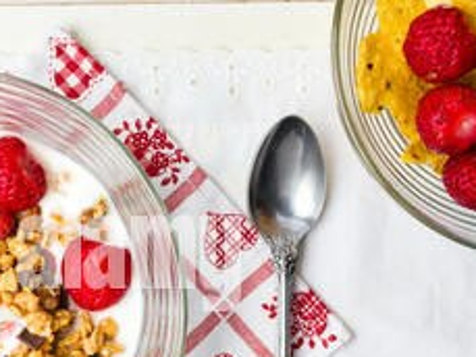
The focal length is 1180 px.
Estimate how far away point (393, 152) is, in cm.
51.3
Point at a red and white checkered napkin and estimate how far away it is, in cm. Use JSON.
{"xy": [208, 353], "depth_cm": 53.8}
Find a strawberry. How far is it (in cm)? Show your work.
Pixel: (441, 46)
Endpoints: (427, 11), (456, 79)
Size in pixels = √((456 - 427)² + (79 - 11)²) = 74 px
Physical size ≈ 2.9 cm
Distance = focal length × physical size / size in pixels = 1180 × 2.9 / 74 = 46.2 cm
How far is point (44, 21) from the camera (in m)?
0.55
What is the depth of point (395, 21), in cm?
48.1
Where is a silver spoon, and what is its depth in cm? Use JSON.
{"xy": [283, 233], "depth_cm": 53.0}
